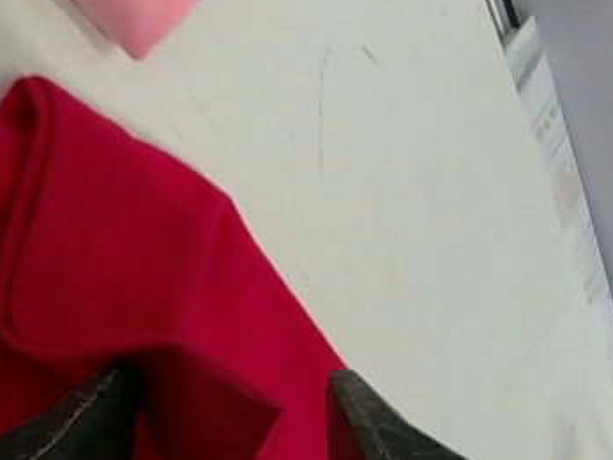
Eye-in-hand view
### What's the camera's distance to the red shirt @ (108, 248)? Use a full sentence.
The red shirt @ (108, 248) appears at a camera distance of 0.163 m.

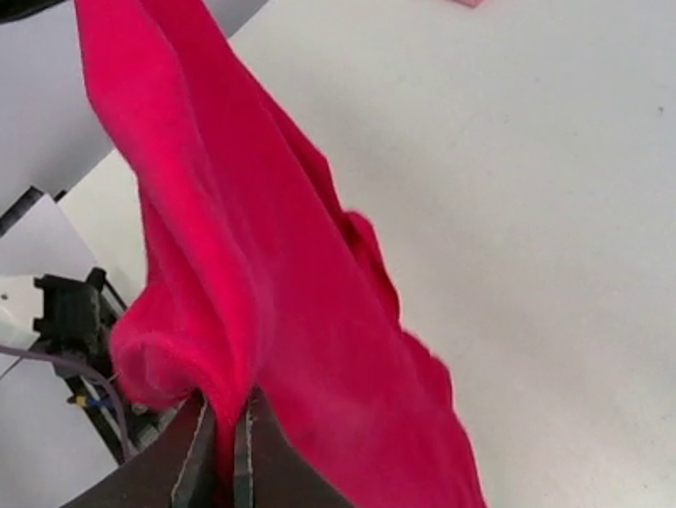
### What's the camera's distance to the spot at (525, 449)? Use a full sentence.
The spot at (525, 449) appears at a camera distance of 0.573 m.

